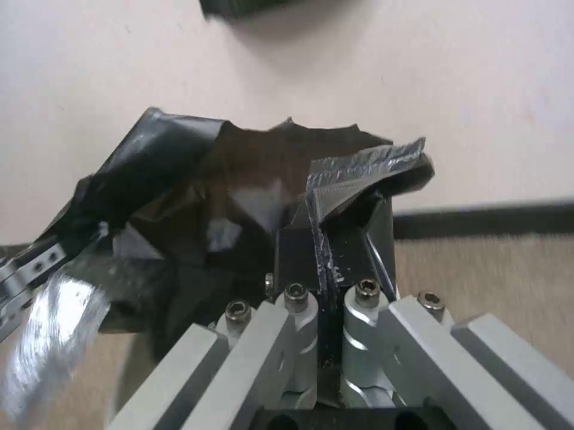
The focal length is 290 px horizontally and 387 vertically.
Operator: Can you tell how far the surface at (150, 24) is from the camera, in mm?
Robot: 515
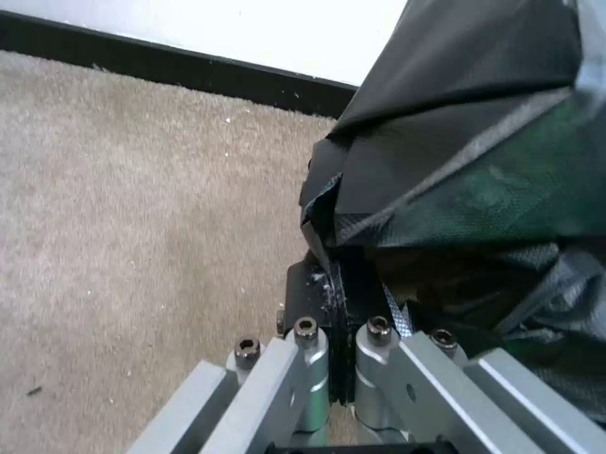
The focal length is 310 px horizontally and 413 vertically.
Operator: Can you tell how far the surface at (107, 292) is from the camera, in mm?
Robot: 349
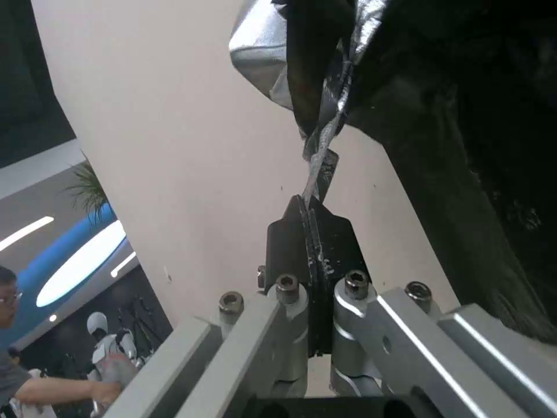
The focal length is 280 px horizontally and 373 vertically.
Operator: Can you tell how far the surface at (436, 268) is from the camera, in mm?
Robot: 366
